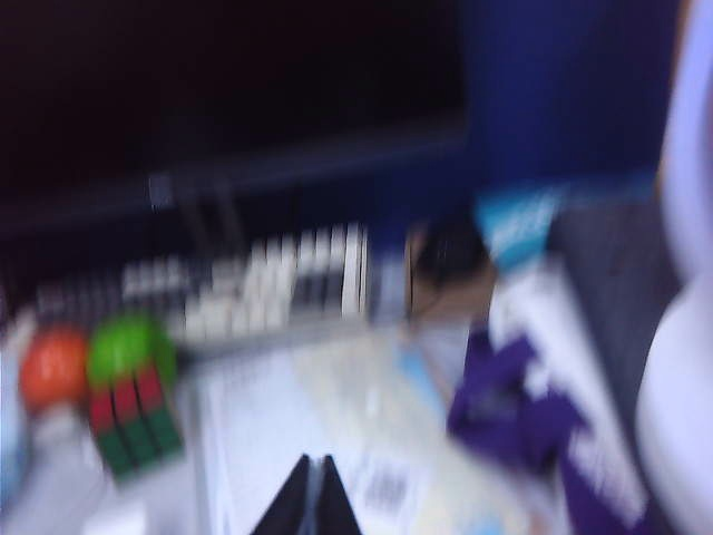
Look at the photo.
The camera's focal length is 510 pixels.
From this vantage point, how far off is point (298,203) in cm? About 64.8 cm.
Tell me the distance between the printed sheet near (333,435) and the cube near (135,417). (Unit: cm) About 15.8 cm.
Which lies at a shorter distance from the camera: the cube near (135,417) or point (435,117)? The cube near (135,417).
How far does point (563,309) sit from point (8,124) in cm? About 51.9 cm.
